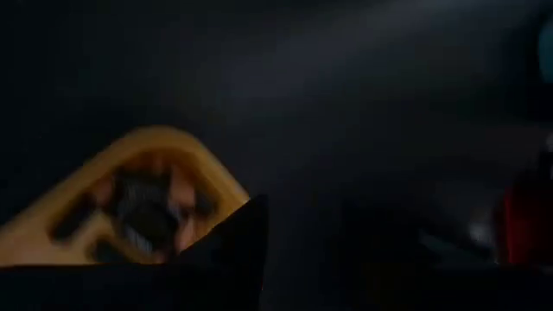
| lens-to-point <85, 50> distance | 6.5 inches |
| point <328, 145> or point <57, 223> in front | point <57, 223> |
| nearer to lens (point <259, 73> / point <127, 197>) | point <127, 197> |
| distance between point <57, 223> and point <85, 50> | 4.1 inches |
| point <54, 117> or point <357, 15> nearer camera | point <54, 117> |
